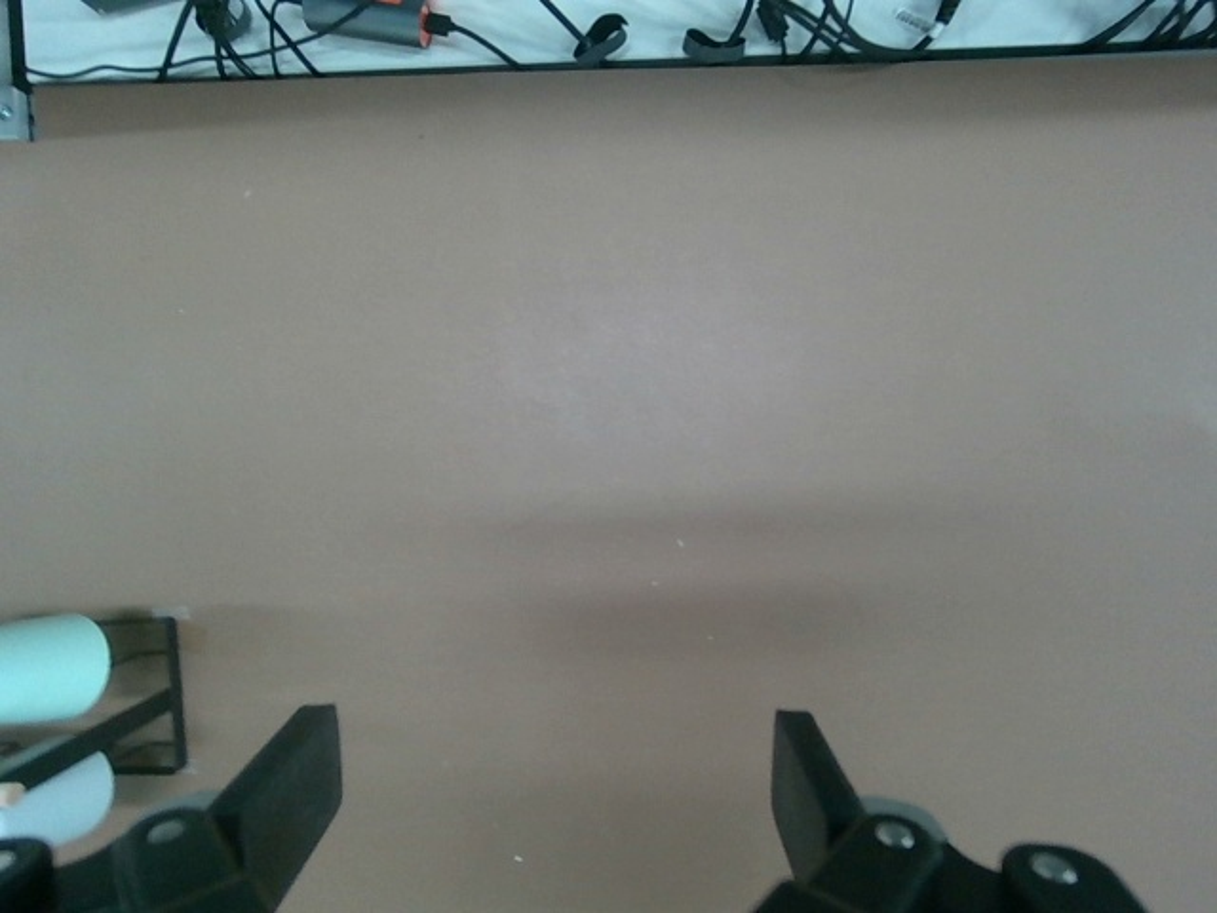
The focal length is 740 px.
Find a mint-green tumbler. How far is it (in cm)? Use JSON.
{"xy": [50, 666], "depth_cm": 50.0}
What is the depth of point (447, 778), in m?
0.610
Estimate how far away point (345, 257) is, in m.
0.591
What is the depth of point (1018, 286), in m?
0.563
